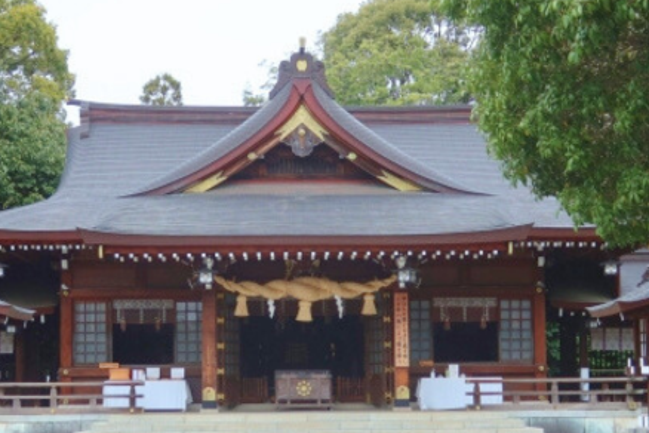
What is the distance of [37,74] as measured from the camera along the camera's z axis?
157 feet

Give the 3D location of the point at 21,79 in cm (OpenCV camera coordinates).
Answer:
(-1164, -527, 4737)

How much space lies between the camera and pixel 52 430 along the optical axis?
2423 centimetres

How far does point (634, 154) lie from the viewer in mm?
12054

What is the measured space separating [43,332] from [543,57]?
20196 millimetres

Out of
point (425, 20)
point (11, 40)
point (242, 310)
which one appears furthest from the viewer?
point (425, 20)

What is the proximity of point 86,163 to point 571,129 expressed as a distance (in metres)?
21.5

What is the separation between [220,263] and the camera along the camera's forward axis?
25814mm

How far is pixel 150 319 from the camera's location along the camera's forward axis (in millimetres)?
26656

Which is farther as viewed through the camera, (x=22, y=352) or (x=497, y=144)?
(x=22, y=352)

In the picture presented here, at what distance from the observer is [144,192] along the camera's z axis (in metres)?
28.6

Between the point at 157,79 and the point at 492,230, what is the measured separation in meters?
42.2

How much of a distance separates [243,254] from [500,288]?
5742mm

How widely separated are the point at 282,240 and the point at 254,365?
6374 millimetres

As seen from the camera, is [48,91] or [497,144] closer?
[497,144]

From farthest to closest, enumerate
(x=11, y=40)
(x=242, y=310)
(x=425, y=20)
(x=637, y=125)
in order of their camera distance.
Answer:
(x=425, y=20) → (x=11, y=40) → (x=242, y=310) → (x=637, y=125)

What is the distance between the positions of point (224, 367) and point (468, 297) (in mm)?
5494

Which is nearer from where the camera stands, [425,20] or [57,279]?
[57,279]

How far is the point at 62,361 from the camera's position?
85.9ft

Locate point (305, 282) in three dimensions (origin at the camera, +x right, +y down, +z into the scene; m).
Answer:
(-0.40, 1.41, 26.32)

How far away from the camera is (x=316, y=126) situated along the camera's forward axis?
27622mm

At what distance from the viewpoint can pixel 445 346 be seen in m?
30.3

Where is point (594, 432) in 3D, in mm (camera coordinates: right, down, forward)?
(5383, 4292, 24587)
